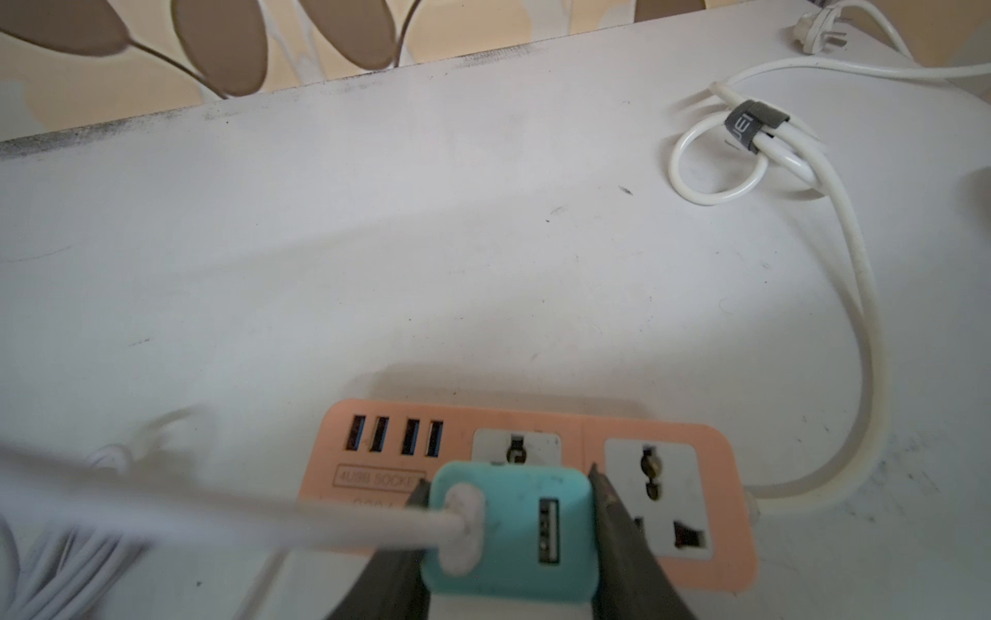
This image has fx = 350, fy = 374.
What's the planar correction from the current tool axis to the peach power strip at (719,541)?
7.3 centimetres right; 3.3 centimetres down

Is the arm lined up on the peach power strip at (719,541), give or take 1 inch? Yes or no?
no

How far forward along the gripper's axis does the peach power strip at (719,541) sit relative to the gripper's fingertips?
1 centimetre

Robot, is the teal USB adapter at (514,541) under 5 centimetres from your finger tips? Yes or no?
yes

